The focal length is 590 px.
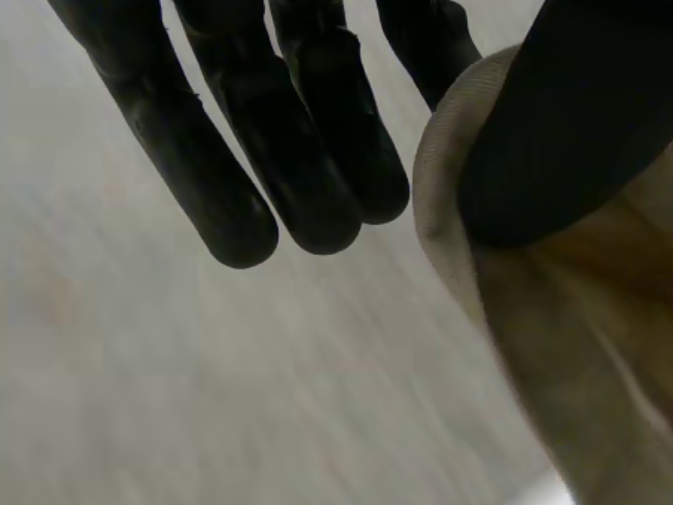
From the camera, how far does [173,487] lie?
0.516 meters

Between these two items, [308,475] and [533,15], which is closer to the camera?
[308,475]

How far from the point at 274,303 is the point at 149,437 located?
0.516ft

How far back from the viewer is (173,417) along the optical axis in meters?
0.523

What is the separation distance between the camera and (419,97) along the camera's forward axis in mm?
627

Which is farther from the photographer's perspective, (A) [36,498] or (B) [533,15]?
(B) [533,15]

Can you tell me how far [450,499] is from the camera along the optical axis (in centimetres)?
58.0

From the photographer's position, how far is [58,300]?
51.1 cm

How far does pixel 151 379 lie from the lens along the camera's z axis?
0.522 m

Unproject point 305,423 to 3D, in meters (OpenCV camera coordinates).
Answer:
(-0.028, 0.161, 0.552)

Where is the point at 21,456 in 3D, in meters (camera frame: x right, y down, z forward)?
(-0.252, 0.164, 0.489)

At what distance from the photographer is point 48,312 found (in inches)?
19.96

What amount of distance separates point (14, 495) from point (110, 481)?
0.070 meters

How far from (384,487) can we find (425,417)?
78 mm

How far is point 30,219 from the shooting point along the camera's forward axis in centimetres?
51.2

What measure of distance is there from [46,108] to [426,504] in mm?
508

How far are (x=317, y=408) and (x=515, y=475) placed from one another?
230 mm

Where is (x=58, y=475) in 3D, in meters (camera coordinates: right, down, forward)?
(-0.226, 0.183, 0.495)

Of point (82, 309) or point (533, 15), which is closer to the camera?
point (82, 309)

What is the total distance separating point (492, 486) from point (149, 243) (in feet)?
1.367

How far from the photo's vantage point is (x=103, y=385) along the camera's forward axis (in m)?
0.511
